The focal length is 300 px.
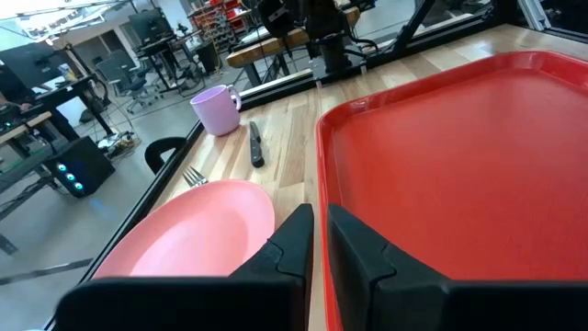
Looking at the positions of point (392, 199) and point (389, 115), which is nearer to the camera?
point (392, 199)

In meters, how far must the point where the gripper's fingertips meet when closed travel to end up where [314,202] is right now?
0.265

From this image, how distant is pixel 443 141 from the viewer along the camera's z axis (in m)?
0.377

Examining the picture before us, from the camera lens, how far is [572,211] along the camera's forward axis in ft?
0.787

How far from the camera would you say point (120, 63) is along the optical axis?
4.897 metres

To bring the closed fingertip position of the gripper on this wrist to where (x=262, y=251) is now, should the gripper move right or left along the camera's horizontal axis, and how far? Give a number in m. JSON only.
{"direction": "left", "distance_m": 0.018}

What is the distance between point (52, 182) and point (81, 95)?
45.91 inches

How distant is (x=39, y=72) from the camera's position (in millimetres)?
3314

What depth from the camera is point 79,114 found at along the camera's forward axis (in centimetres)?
421.7

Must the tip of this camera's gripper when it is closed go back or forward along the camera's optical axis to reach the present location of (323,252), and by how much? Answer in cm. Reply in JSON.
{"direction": "forward", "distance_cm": 16.2}

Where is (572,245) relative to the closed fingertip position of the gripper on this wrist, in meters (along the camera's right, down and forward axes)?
(0.195, 0.038, 0.109)

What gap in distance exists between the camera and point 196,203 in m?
0.441

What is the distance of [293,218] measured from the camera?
92 millimetres

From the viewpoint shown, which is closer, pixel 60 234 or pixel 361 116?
pixel 361 116

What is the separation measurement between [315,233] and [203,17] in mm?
5892

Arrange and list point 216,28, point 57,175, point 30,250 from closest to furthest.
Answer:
1. point 30,250
2. point 57,175
3. point 216,28

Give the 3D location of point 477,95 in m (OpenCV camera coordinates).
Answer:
(0.267, -0.107, 0.434)

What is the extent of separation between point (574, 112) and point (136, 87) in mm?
5810

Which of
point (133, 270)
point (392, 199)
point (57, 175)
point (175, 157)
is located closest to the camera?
point (392, 199)

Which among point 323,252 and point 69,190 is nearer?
point 323,252

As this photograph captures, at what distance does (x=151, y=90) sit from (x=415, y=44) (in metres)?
5.775

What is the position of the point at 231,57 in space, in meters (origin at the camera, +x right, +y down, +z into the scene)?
(-0.371, -0.641, 1.720)

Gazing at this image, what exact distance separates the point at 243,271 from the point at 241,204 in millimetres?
349

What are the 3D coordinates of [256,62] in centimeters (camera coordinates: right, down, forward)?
(-28.7, -76.8, 217.4)

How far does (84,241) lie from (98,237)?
132 millimetres

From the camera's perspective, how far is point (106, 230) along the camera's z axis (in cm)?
239.6

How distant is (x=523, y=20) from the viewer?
588mm
